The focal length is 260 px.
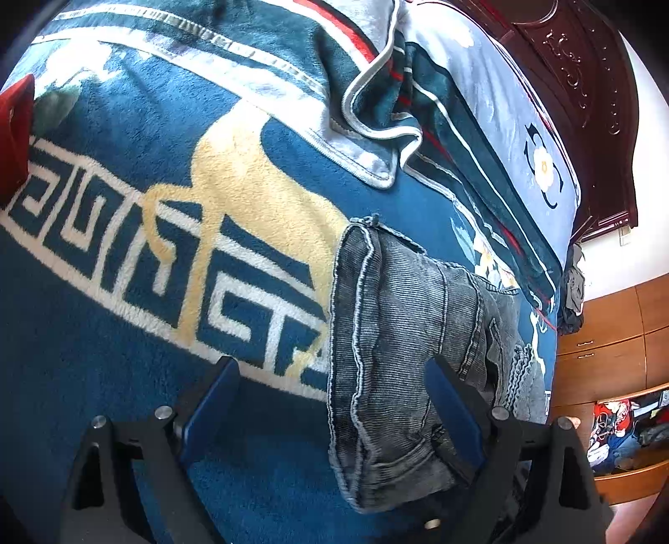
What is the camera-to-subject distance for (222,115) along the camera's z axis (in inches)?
5.53

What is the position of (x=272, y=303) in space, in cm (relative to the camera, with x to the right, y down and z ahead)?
(-3.1, 0.8, 13.5)

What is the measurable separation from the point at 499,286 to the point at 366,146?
0.931 feet

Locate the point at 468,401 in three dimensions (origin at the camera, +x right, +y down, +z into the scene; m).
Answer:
(0.048, 0.040, 0.074)

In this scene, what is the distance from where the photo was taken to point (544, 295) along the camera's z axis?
1.438 ft

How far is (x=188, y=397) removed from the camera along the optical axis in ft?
0.247

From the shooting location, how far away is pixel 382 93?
0.604 feet

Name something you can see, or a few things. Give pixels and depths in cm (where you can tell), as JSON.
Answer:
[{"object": "blue fleece blanket", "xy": [126, 293], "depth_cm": 9.1}, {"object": "grey pants", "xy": [402, 343], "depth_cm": 14.2}, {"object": "white wall", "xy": [644, 168]}]

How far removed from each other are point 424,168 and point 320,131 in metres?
0.148

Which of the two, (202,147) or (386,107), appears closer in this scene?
(202,147)

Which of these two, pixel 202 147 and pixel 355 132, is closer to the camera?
pixel 202 147

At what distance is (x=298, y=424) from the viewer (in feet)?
0.408

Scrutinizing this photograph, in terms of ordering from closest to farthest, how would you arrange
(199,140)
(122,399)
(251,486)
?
(122,399) < (251,486) < (199,140)

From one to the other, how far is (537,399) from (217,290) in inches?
19.76

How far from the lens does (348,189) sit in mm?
190

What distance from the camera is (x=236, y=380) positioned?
0.105 m

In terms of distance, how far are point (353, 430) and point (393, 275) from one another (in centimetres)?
9.3

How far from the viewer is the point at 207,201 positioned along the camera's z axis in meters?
0.125
